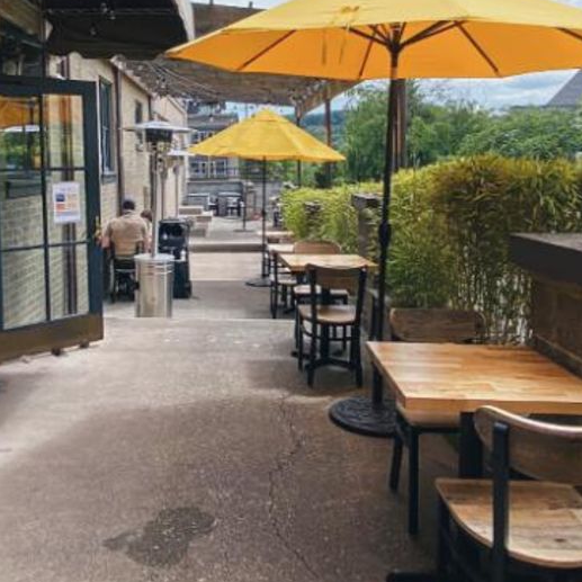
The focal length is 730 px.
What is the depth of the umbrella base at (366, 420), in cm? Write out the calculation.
Endpoints: (327, 409), (396, 423)
Real span ≈ 40.5 cm
Span in pixels = √((396 - 327)² + (423 - 409)²) = 70 px
Depth = focal length × real span / span in pixels = 730 × 40.5 / 70 = 422.4 cm
